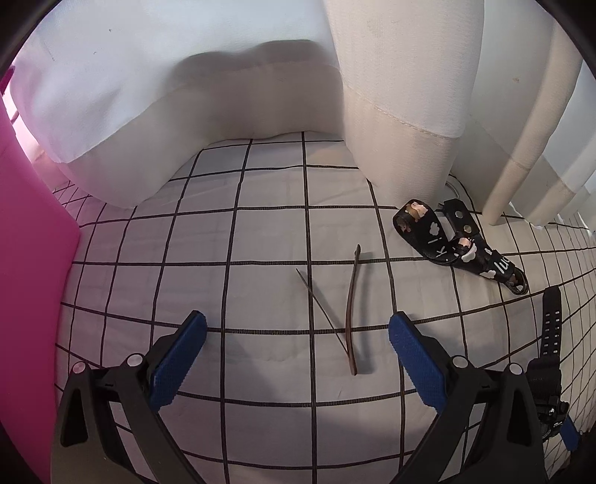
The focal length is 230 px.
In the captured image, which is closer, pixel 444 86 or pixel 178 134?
pixel 444 86

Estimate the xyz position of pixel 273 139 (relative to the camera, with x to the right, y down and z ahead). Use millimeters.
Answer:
(-21, -95, 182)

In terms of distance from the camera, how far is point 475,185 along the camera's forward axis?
0.464 ft

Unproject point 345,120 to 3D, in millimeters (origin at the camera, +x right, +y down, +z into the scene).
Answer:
(36, -96, 149)

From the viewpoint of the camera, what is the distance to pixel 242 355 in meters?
0.106

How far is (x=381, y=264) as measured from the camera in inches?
5.04

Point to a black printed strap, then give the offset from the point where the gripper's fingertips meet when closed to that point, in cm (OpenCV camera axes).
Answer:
(458,242), offset (10.1, -3.9, -1.3)

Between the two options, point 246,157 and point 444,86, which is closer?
point 444,86

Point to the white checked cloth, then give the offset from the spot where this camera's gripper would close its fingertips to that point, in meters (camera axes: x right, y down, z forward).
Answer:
(261, 231), offset (-0.022, -0.046, 0.008)

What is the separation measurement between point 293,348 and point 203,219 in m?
0.100

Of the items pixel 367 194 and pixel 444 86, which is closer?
pixel 444 86

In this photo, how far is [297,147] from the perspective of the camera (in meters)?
0.176

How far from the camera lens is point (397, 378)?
3.87 inches

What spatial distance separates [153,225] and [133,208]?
36 millimetres

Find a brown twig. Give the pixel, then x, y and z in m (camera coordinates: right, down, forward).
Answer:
(350, 309), at (0.028, 0.032, 0.115)

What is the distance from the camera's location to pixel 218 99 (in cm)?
14.9

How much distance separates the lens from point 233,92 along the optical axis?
14.6cm

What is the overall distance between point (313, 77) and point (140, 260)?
0.185 metres

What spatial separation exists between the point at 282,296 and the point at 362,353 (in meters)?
0.053

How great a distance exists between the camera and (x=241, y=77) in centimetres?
13.6
